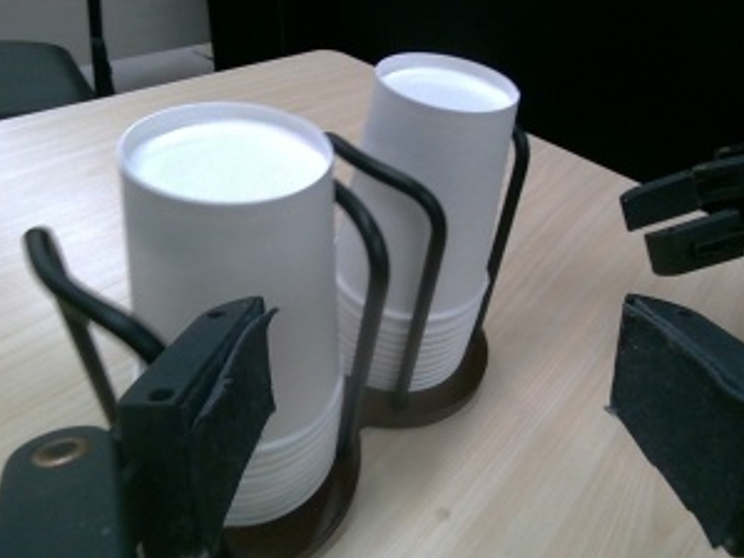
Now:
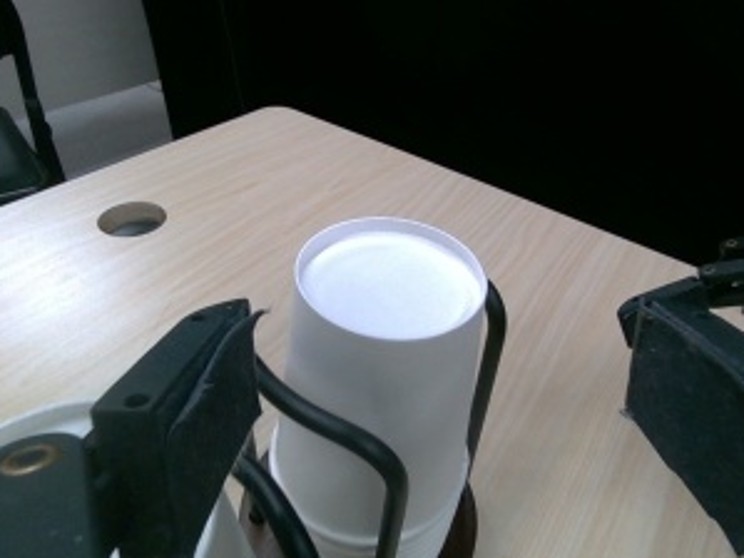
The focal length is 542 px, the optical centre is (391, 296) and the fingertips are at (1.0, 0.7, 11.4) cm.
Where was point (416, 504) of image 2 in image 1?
[445, 289]
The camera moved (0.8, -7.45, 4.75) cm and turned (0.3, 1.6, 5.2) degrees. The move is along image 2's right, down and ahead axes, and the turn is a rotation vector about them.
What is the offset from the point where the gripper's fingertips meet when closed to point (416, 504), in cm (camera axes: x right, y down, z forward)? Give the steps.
Same point in image 1: (445, 289)
Lens distortion: small
Without the rotation = (445, 289) rotated by (-0.3, -1.6, -5.2) degrees = (429, 288)
Shift in y = 288 - 504 = -216 px
Pixels from centre = 288 - 296 = -8 px
Depth = (focal length * move down - pixels from centre * move ahead) / shift = (542 * (-7.45) - (-8) * 4.75) / (-216) = (-4037.9 - (-38)) / (-216) = -3999.9 / (-216) = 18.5 cm
Right of the camera = (x - centre x) * depth / focal length = (416 - 391) * 18.5 / 542 = 0.9 cm
Down from the camera = (y - centre y) * depth / focal length = (504 - 296) * 18.5 / 542 = 7.1 cm
From the fingertips = (right, down, depth) - fingertips = (0.9, 7.1, 18.5) - (1.0, 0.7, 11.4) = (-0.1, 6.4, 7.1) cm
If I closed now, would that point be between the fingertips? no
